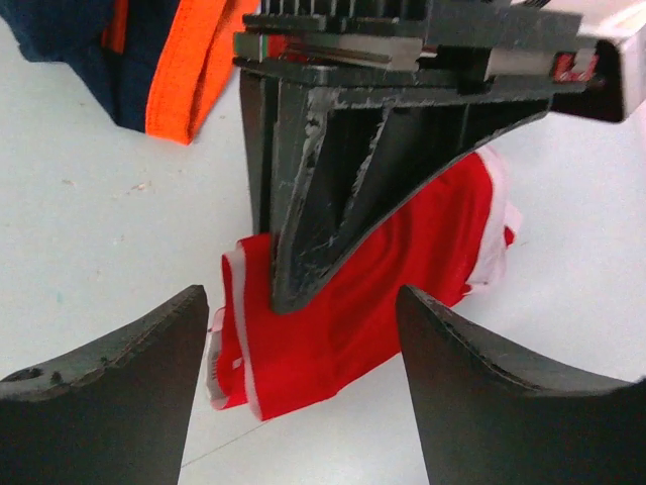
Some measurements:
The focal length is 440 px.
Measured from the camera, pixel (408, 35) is 95 millimeters away.
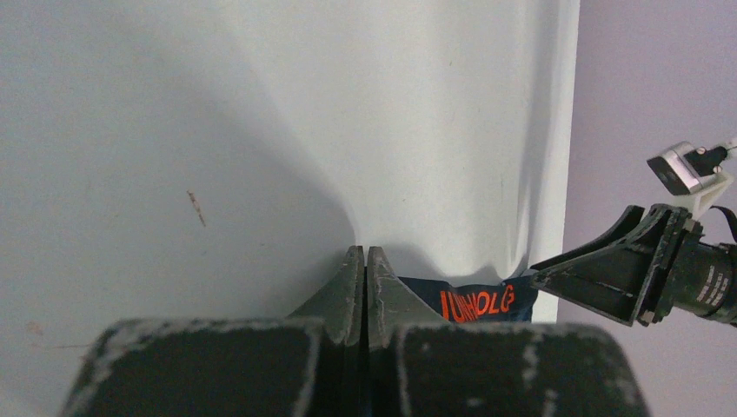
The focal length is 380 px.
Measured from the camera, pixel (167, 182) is 89 millimeters away.
